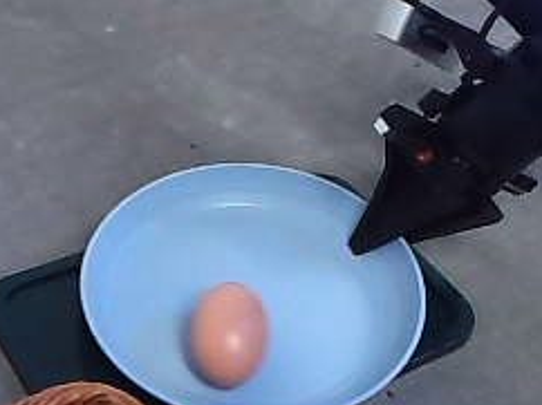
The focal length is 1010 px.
> For my lab report, what is the width of the egg? A rough figure will do. Spell it out.
five centimetres
